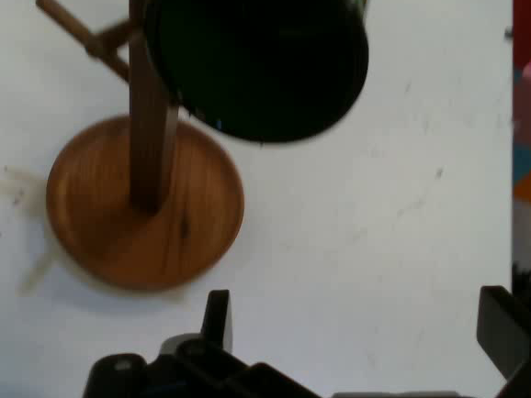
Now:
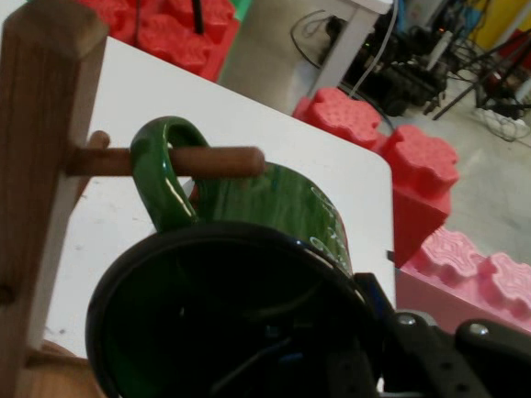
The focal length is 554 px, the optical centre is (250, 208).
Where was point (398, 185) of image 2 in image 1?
out of view
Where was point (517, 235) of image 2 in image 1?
out of view
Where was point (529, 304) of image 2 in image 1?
out of view
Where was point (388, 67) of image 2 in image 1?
out of view
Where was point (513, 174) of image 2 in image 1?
out of view
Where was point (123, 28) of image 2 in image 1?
out of view
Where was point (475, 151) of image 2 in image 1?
out of view
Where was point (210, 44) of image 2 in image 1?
out of view
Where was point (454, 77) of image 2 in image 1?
out of view
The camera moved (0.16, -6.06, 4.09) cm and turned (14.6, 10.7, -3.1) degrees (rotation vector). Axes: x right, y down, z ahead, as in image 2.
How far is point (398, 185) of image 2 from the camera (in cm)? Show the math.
In image 1: out of view, so can't triangulate
Depth ≈ 93.8 cm
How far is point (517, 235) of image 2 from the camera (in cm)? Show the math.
In image 1: out of view, so can't triangulate
Depth ≈ 205.4 cm
